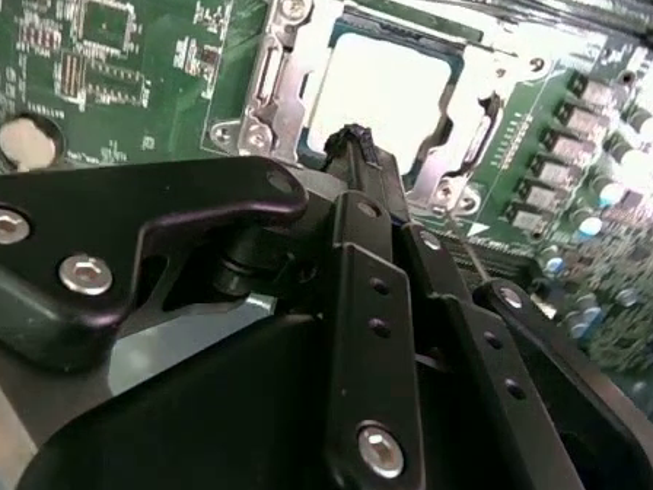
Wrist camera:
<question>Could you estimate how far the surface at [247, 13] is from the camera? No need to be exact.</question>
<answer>7 inches.</answer>
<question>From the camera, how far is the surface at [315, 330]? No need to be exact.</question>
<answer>4 inches.</answer>
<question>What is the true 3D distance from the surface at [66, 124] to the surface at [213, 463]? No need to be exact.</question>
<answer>7 inches.</answer>
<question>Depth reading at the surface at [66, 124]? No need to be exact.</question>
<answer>8 inches.</answer>
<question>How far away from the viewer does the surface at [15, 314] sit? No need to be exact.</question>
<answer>3 inches.</answer>
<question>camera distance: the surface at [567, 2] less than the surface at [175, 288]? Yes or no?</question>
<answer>No.</answer>
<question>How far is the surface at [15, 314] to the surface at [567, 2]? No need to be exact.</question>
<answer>7 inches.</answer>
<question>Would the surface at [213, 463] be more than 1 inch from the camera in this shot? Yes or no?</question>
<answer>Yes.</answer>
